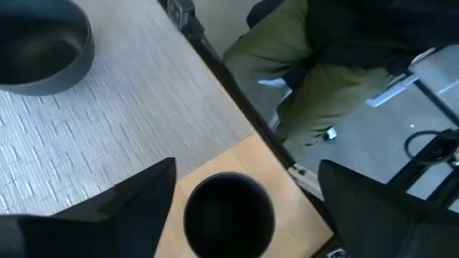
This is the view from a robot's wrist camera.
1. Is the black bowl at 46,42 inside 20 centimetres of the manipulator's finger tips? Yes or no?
No.
